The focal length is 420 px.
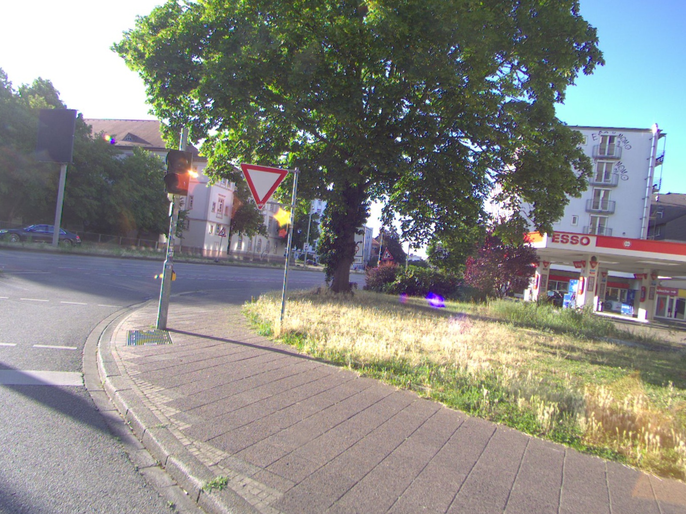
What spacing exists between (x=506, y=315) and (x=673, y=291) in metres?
38.3

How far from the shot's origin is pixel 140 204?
44.9m

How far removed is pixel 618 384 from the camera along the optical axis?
19.7 feet

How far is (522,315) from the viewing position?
14.3 metres

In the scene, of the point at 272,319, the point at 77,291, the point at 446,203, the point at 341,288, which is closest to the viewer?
the point at 272,319

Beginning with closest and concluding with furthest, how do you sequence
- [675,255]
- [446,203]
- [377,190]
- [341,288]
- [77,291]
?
[446,203]
[77,291]
[341,288]
[377,190]
[675,255]

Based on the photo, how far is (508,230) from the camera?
46.0 feet

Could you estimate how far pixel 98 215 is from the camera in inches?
1569

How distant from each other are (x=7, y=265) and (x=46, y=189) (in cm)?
3222

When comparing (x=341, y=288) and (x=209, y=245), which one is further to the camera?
(x=209, y=245)

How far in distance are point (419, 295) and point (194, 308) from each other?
515 inches

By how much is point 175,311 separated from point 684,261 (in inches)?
978

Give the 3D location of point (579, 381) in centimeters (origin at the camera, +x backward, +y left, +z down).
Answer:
(-592, -333, 169)

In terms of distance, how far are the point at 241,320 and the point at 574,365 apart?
21.1 ft

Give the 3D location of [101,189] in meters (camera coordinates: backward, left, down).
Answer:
(-39.80, 22.69, -6.10)

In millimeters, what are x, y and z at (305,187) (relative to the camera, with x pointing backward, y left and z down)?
(-9601, 840, -1499)

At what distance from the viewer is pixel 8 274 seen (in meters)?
12.8

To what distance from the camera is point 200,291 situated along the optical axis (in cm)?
1489

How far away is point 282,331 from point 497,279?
12.5 metres

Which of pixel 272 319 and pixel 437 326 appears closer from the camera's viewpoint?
pixel 272 319

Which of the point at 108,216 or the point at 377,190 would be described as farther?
the point at 108,216

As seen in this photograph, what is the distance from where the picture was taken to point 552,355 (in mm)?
7780

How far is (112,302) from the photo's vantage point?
10.6 m
